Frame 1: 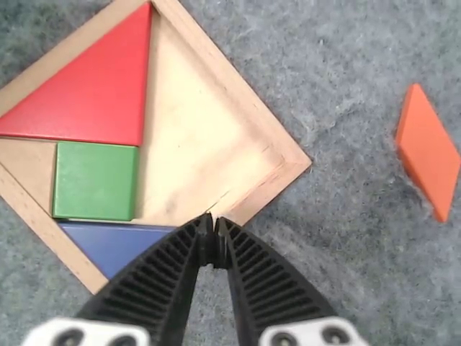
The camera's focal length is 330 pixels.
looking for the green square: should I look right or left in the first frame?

Left.

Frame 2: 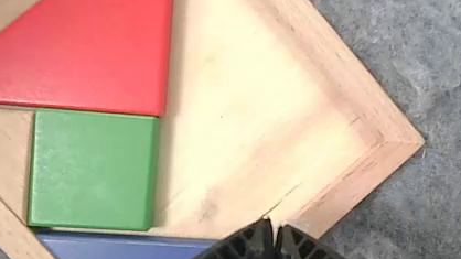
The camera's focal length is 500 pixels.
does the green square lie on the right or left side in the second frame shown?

Left.

